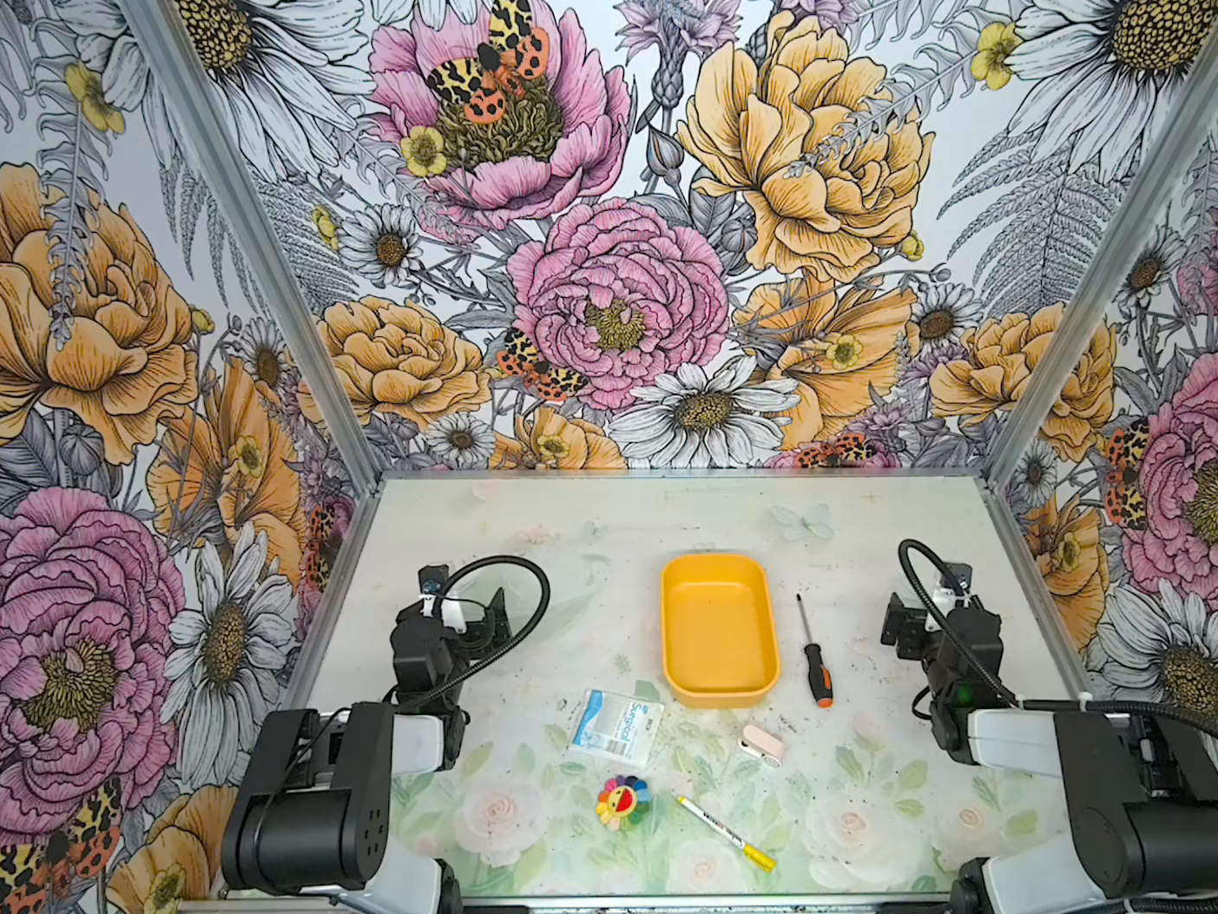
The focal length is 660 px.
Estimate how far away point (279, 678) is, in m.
0.992
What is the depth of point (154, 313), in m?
0.740
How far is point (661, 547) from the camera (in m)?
1.135
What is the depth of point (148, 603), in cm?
73.5
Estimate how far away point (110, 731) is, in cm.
68.3
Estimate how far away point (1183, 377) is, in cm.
84.5
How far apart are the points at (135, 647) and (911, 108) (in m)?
1.105
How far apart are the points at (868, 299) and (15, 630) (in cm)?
108.4
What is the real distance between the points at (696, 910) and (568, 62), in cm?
102.0
